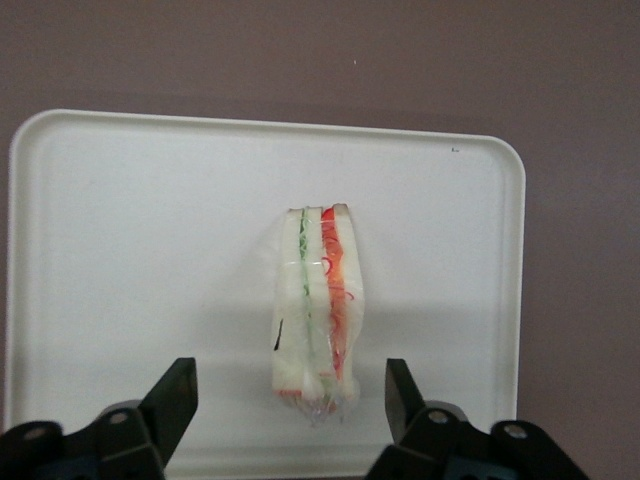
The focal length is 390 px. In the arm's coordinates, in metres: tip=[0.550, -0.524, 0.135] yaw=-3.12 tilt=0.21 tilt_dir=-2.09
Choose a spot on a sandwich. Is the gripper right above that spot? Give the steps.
Sandwich: at (315, 311)
Going straight down, the gripper lands at: (289, 334)
Error right in the picture ~ 0.015 m
Error up in the picture ~ 0.014 m
Picture right, in the arm's axes = (cos(yaw), sin(yaw)) = (cos(-3.12), sin(-3.12)) = (-1.000, -0.022)
Picture up, in the arm's axes = (-sin(yaw), cos(yaw)) = (0.022, -1.000)
Move = error right * picture right + error up * picture up = 0.015 * (-1.000, -0.022) + 0.014 * (0.022, -1.000) = (-0.015, -0.014) m
Goal = tip + move = (0.550, -0.524) + (-0.015, -0.014) = (0.535, -0.538) m
Distance to move = sqrt((-0.015)**2 + (-0.014)**2) = 0.021 m
Lined up (within 0.02 m)? 0.021 >= 0.02, so no
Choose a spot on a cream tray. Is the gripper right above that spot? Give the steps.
Cream tray: at (121, 251)
Going straight down, the gripper lands at: (289, 334)
Error right in the picture ~ -0.120 m
Error up in the picture ~ 0.051 m
Picture right, in the arm's axes = (cos(yaw), sin(yaw)) = (cos(-3.12), sin(-3.12)) = (-1.000, -0.022)
Picture up, in the arm's axes = (-sin(yaw), cos(yaw)) = (0.022, -1.000)
Move = error right * picture right + error up * picture up = -0.120 * (-1.000, -0.022) + 0.051 * (0.022, -1.000) = (0.121, -0.048) m
Goal = tip + move = (0.550, -0.524) + (0.121, -0.048) = (0.671, -0.572) m
Distance to move = sqrt(0.121**2 + (-0.048)**2) = 0.130 m
Lined up (within 0.02 m)? 0.130 >= 0.02, so no
